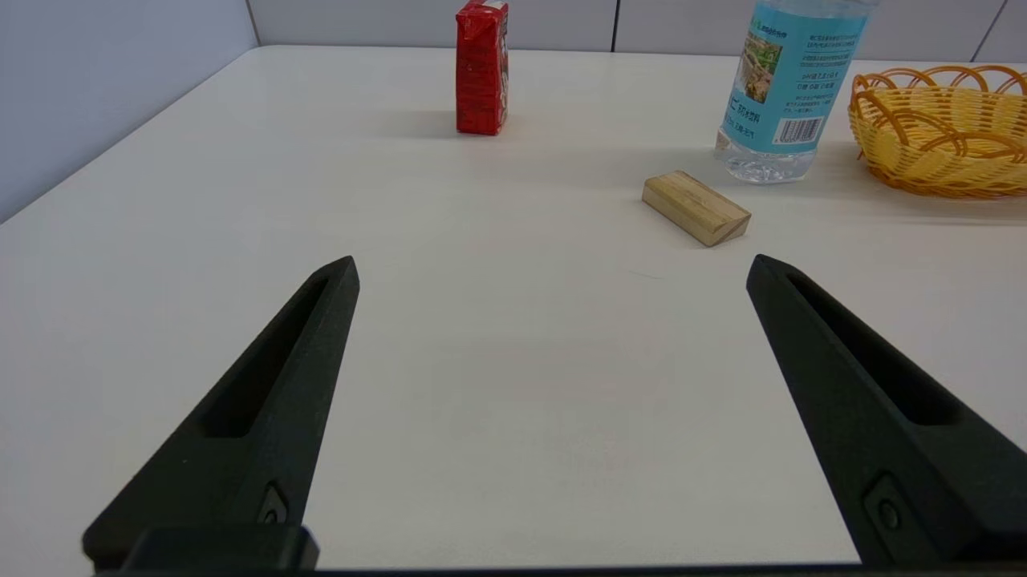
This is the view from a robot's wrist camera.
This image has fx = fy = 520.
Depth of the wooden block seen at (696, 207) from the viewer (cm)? 30.6 centimeters
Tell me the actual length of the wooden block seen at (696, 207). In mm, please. 66 millimeters
